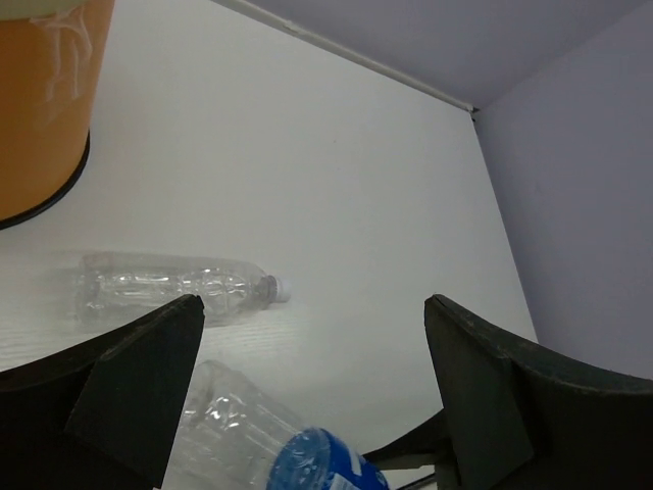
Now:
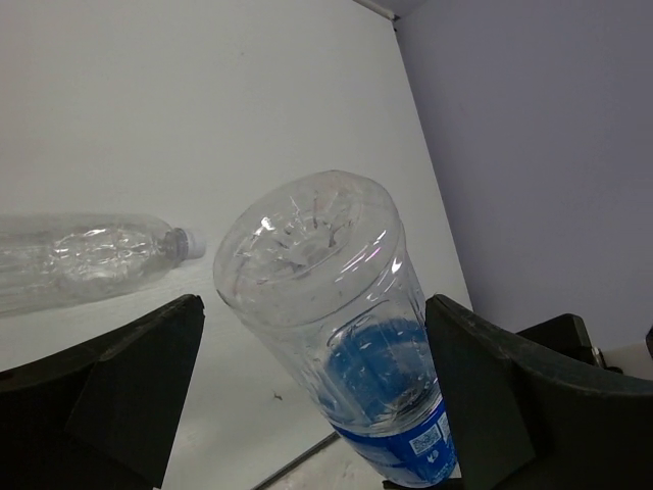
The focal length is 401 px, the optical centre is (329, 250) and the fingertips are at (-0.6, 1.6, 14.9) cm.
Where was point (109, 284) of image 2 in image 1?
[213, 314]
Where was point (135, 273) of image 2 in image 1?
[233, 308]
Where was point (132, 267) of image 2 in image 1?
[231, 304]
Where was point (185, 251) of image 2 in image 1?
[274, 295]
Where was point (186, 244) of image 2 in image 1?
[275, 289]
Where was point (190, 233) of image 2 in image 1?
[279, 280]
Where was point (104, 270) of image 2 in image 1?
[211, 302]
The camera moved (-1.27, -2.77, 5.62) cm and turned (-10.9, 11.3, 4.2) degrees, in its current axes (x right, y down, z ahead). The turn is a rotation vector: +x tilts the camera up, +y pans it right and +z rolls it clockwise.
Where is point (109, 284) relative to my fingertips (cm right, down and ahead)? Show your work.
Same point in image 1: (213, 314)
Lens distortion: small
Corrected for the turn = (213, 314) rotated by (10.9, -11.3, -4.2) degrees = (126, 251)
Parallax in y = 251 - 284 = -33 px
Pixels from centre = 251 - 250 = 1 px
Depth = (focal length * move down - pixels from centre * move ahead) / parallax = (401 * (-2.77) - 1 * 5.62) / (-33) = (-1110.77 - 5.62) / (-33) = -1116.39 / (-33) = 33.8 cm
Right of the camera ≈ -18.7 cm
Down from the camera ≈ 2.9 cm
Offset = (right, down, depth) - fingertips = (-18.7, 2.9, 33.8) - (-0.6, 1.6, 14.9) = (-18.1, 1.3, 18.9) cm
Between the fingers? no
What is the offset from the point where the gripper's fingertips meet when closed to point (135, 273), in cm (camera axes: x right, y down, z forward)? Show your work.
Same point in image 1: (233, 308)
Lens distortion: small
Corrected for the turn = (233, 308) rotated by (10.9, -11.3, -4.2) degrees = (148, 243)
Parallax in y = 243 - 273 = -30 px
Pixels from centre = 243 - 250 = -7 px
Depth = (focal length * move down - pixels from centre * move ahead) / parallax = (401 * (-2.77) - (-7) * 5.62) / (-30) = (-1110.77 - (-39.34)) / (-30) = -1071.43 / (-30) = 35.7 cm
Right of the camera ≈ -17.5 cm
Down from the camera ≈ 2.0 cm
Offset = (right, down, depth) - fingertips = (-17.5, 2.0, 35.7) - (-0.6, 1.6, 14.9) = (-16.9, 0.4, 20.8) cm
Between the fingers? no
